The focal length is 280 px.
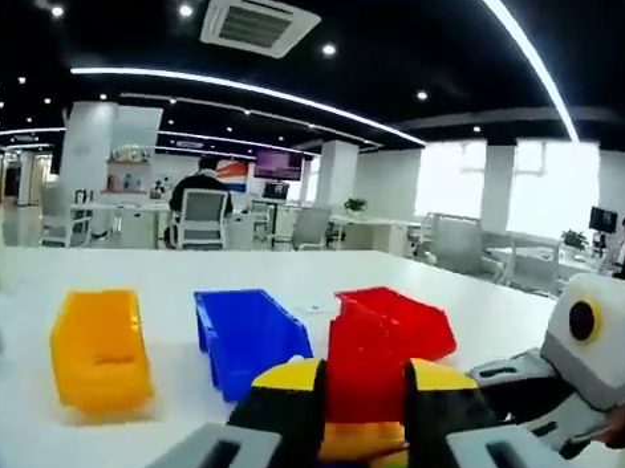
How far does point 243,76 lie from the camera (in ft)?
11.516

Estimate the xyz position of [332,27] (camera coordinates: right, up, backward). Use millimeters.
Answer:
(114, 2106, -2283)

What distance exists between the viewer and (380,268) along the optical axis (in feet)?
3.286

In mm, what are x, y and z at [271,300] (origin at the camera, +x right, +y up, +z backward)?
(-60, -94, -392)

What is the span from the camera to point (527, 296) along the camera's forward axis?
69.9cm

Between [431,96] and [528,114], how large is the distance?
1.551 m

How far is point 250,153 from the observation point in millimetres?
5679

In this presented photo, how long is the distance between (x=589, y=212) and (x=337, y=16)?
4.438 m

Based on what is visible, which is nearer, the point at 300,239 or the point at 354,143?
the point at 300,239

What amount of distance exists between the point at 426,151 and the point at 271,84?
3387 mm

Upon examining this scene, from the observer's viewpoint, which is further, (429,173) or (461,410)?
(429,173)

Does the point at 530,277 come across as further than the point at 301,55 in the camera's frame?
No

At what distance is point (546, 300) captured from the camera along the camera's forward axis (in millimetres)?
647

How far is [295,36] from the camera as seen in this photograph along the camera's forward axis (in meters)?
2.082

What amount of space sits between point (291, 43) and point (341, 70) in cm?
126.9

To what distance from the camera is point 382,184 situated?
18.743 feet

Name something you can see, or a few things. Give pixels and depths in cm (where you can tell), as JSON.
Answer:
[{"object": "yellow bin", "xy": [101, 350]}, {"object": "red block", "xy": [365, 359], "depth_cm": 11.2}]

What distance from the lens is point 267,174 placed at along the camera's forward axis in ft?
11.128
